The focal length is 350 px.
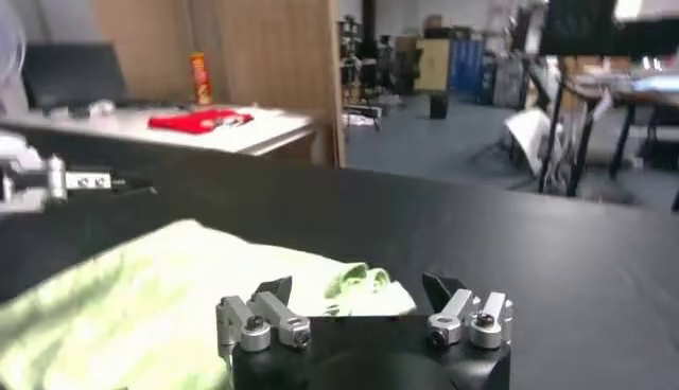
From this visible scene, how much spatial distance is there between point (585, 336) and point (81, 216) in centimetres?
70.0

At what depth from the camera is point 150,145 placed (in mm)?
1019

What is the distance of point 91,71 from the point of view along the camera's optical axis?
1.504m

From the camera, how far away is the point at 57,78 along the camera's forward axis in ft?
4.732

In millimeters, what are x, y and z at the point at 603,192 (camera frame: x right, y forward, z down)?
(1771, 2346, -58)

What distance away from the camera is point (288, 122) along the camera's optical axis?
1.210 metres

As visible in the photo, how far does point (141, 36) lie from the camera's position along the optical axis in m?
1.690

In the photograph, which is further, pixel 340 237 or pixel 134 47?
pixel 134 47

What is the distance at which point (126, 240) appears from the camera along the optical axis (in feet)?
1.600

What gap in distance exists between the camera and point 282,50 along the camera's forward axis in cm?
149.8

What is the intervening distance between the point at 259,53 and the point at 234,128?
570 millimetres

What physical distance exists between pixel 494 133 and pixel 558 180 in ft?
6.142

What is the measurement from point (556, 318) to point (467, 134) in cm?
400.2

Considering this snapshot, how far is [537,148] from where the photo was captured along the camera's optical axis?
2.838m

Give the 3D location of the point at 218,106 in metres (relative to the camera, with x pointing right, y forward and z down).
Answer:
(-0.571, 1.606, -0.435)

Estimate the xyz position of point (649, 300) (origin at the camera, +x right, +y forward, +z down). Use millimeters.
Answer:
(278, 313, 90)

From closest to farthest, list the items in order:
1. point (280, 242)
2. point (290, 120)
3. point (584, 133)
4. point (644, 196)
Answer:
point (280, 242) → point (290, 120) → point (584, 133) → point (644, 196)

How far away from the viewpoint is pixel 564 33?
1.769 metres

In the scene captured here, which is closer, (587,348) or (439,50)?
(587,348)

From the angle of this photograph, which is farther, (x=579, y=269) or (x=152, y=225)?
(x=152, y=225)

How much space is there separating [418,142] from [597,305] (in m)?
3.643

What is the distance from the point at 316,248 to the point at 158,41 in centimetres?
177.6

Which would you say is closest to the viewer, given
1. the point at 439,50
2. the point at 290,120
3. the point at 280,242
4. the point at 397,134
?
the point at 280,242
